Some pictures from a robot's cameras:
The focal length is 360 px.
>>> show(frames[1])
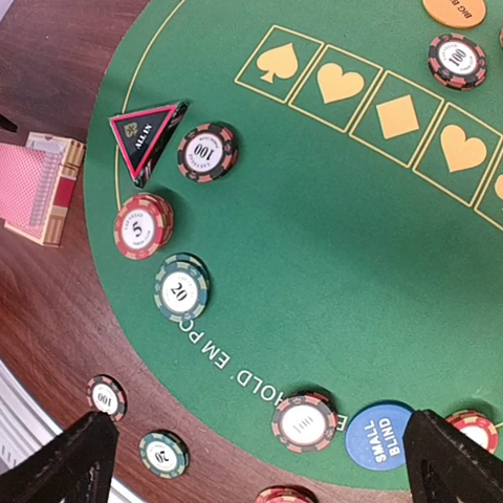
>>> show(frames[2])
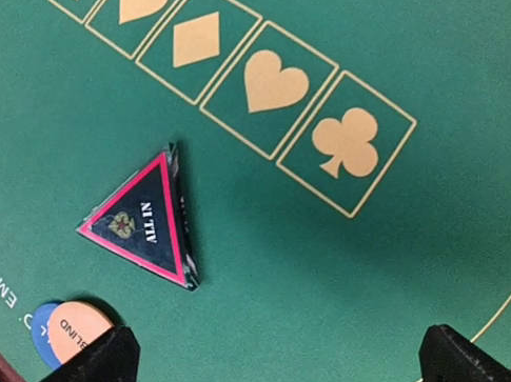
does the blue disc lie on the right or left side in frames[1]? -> right
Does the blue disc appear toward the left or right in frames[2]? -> left
